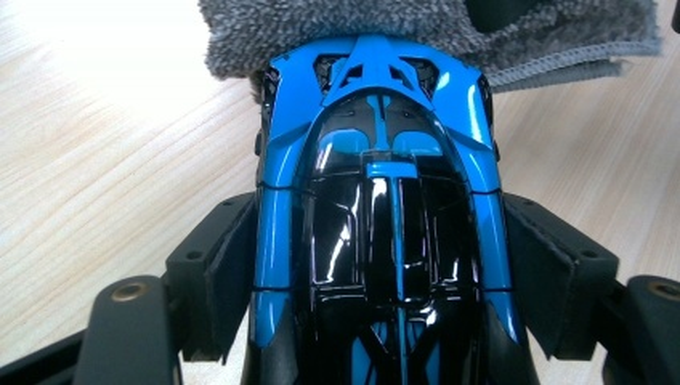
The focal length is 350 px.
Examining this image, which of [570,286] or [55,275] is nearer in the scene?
[570,286]

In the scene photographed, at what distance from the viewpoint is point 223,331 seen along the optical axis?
0.069 m

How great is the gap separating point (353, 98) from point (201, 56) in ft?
0.697

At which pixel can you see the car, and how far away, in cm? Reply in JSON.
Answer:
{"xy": [377, 209], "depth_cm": 7.4}

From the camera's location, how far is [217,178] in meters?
0.205

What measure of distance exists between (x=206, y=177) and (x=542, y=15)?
7.08 inches

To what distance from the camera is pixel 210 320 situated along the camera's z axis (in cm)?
6.5

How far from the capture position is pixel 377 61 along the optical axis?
95 millimetres

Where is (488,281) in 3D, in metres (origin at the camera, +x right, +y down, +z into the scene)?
(0.032, 0.019, 0.076)

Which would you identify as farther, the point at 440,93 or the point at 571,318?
the point at 440,93

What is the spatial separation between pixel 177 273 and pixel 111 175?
176 millimetres

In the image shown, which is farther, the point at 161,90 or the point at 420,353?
the point at 161,90

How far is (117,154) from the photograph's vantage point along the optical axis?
21.1cm

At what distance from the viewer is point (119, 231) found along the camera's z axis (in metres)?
0.186

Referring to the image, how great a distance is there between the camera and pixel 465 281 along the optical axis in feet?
0.242

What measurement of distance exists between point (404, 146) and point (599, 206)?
0.191 metres

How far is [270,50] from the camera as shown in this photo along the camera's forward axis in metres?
0.118

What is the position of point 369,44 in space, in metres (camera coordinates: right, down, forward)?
(0.008, -0.043, 0.100)
